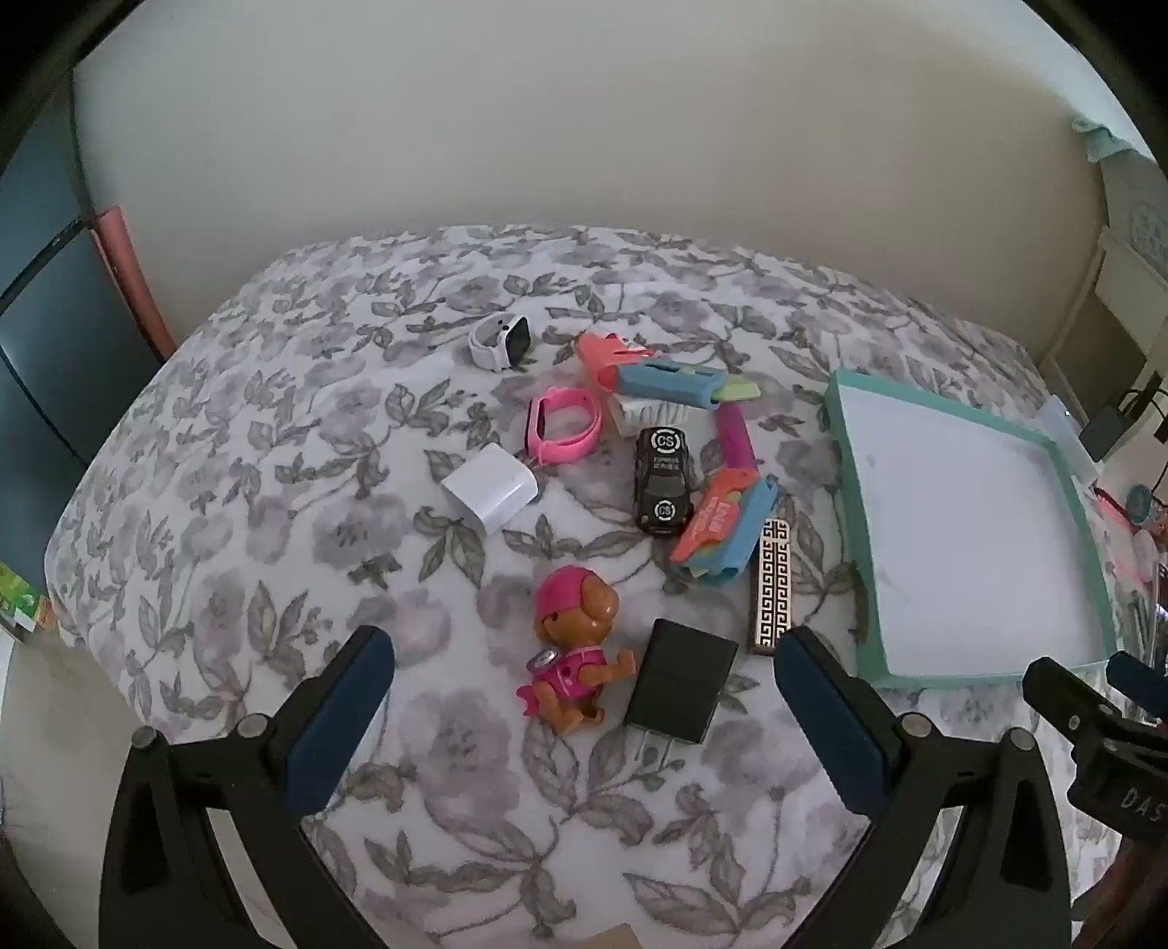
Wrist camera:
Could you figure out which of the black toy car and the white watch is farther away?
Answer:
white watch
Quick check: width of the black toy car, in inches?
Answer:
1.2
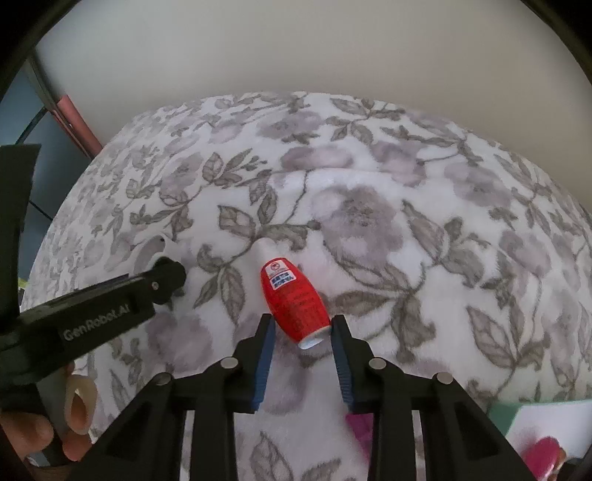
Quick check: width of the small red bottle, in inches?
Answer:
1.0
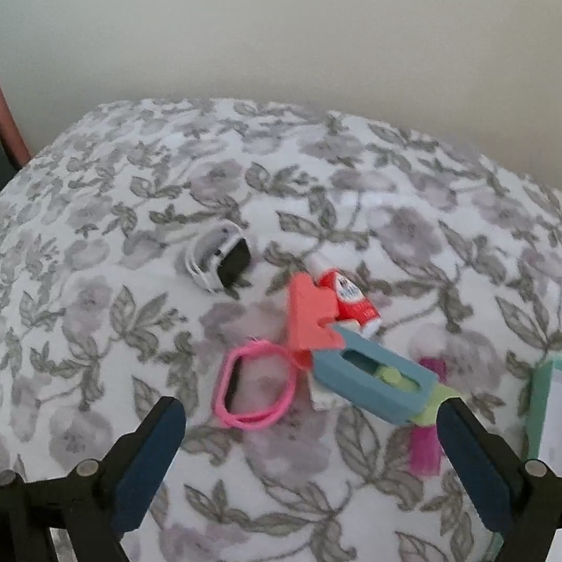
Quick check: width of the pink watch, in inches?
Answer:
2.0
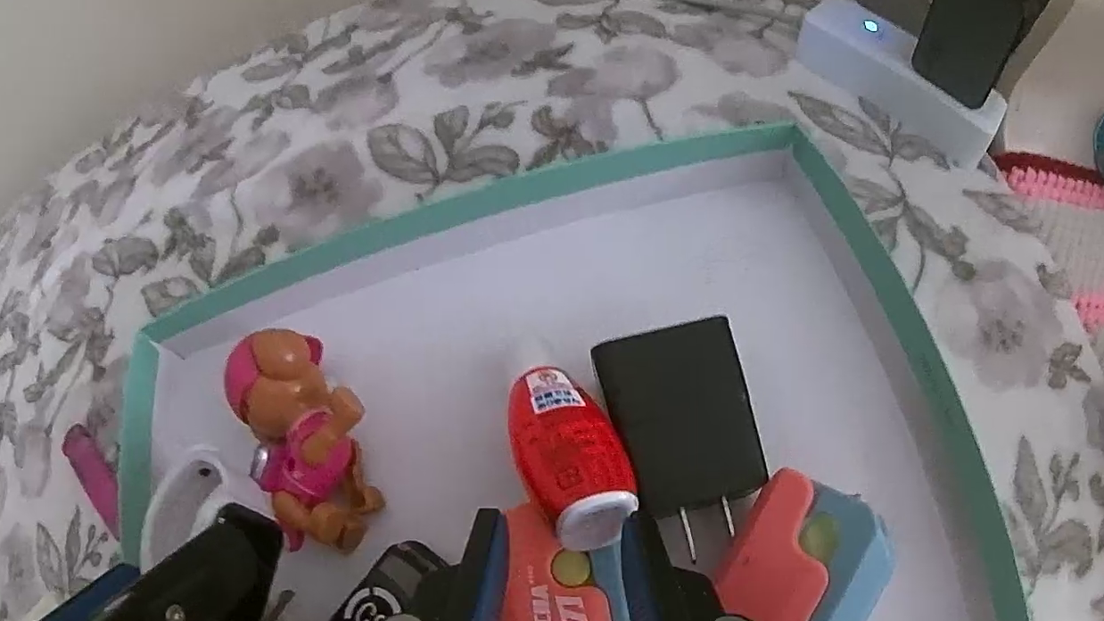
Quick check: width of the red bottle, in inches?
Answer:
1.1
